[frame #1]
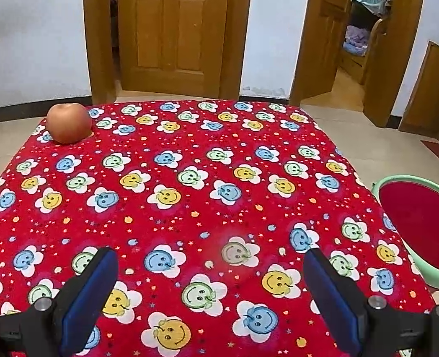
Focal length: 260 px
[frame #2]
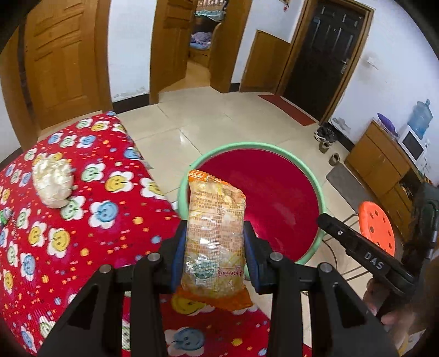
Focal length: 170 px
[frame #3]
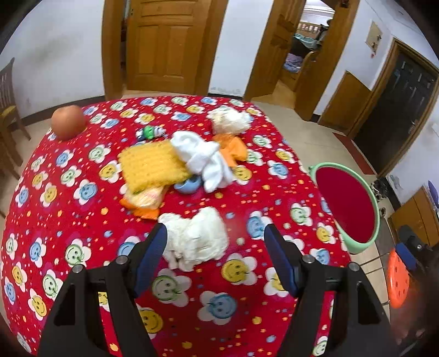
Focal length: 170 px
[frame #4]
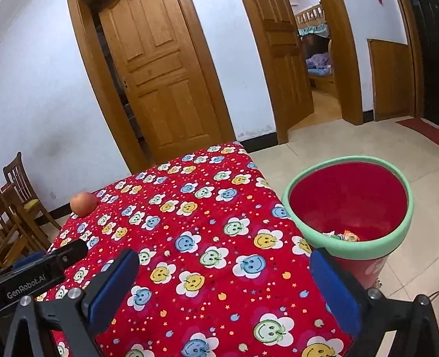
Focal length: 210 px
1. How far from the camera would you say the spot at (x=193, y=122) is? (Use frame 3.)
306mm
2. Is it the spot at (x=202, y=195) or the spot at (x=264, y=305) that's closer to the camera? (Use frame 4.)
the spot at (x=264, y=305)
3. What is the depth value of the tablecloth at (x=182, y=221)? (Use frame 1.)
268mm
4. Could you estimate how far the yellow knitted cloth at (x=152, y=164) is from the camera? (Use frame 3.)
177mm
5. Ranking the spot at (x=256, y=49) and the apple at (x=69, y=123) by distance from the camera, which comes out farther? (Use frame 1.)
the spot at (x=256, y=49)
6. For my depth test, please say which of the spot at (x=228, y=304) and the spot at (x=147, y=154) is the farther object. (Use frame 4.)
the spot at (x=147, y=154)
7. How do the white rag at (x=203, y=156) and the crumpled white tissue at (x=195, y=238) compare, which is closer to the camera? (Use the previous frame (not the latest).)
the crumpled white tissue
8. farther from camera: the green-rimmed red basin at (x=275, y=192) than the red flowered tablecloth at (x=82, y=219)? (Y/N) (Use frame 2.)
Y
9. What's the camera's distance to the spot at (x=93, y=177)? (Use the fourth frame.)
1740mm
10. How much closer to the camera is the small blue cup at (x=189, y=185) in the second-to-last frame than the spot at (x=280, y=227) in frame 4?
68mm
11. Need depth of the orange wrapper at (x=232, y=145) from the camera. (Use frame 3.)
247mm
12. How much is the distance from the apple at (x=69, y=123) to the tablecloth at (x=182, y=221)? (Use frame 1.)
242mm
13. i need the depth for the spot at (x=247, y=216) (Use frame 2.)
448mm
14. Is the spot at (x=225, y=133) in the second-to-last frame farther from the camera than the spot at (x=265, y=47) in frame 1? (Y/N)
N
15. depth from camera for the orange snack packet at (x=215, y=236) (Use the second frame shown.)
100mm
